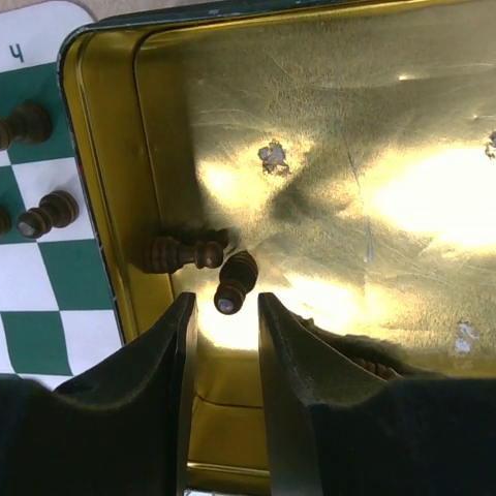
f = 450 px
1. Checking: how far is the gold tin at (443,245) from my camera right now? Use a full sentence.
From the lens, the gold tin at (443,245) is about 0.169 metres away.
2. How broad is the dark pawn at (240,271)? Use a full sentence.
The dark pawn at (240,271) is roughly 0.014 metres across.
